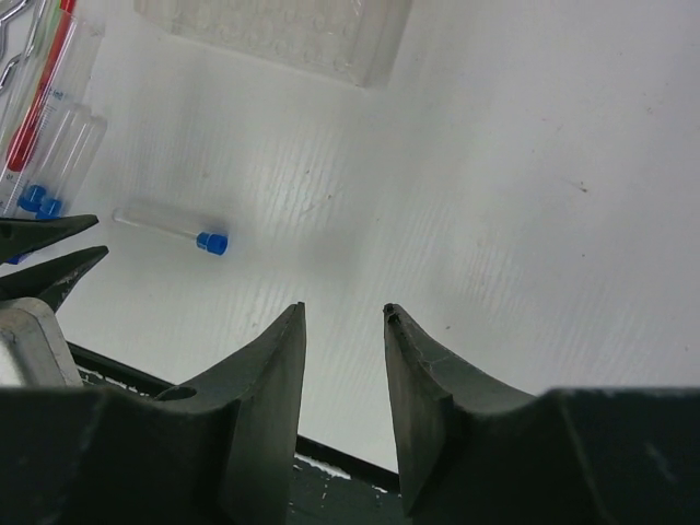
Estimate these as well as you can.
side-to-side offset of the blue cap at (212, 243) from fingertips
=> Left: 0.086 meters.
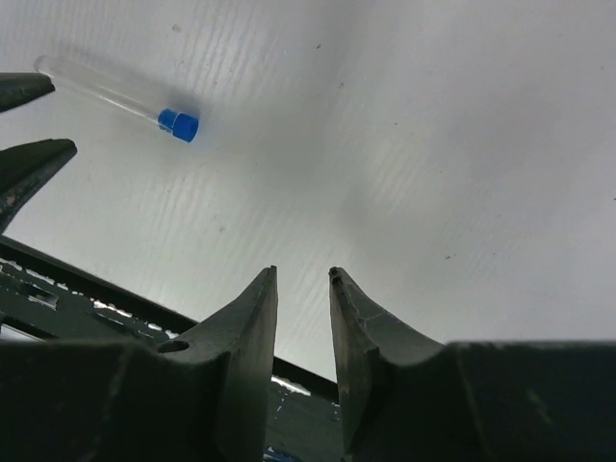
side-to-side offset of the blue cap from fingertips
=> Left: 0.060 meters.
